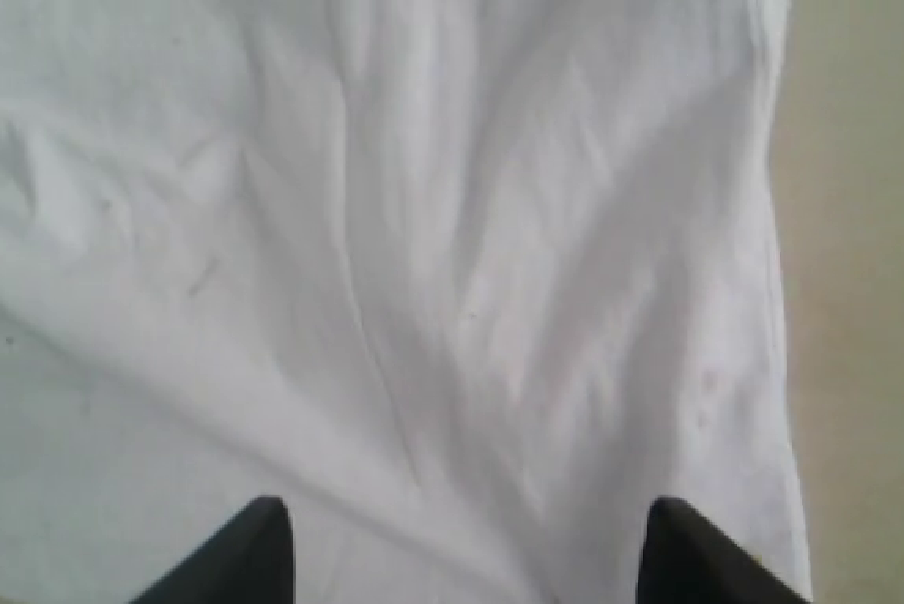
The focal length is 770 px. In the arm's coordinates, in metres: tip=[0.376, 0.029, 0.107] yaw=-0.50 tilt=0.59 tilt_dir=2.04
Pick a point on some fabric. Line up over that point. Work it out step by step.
Fabric: at (489, 284)
Going straight down, the gripper lands at: (643, 454)
Offset right in the image ≈ -0.043 m
Offset up in the image ≈ 0.046 m
Image right, in the arm's axes = (cos(yaw), sin(yaw)) = (cos(-0.50), sin(-0.50)) = (0.878, -0.479)
Image up, in the arm's axes = (-sin(yaw), cos(yaw)) = (0.479, 0.878)
Move = offset right · image right + offset up · image up = -0.043 · (0.878, -0.479) + 0.046 · (0.479, 0.878) = (-0.016, 0.061) m
Target = tip + move = (0.376, 0.029) + (-0.016, 0.061) = (0.360, 0.090) m
Distance to move = √((-0.016)² + 0.061²) = 0.063 m
Lined up to begin with (within 0.02 m)? 0.063 ≥ 0.02, so no
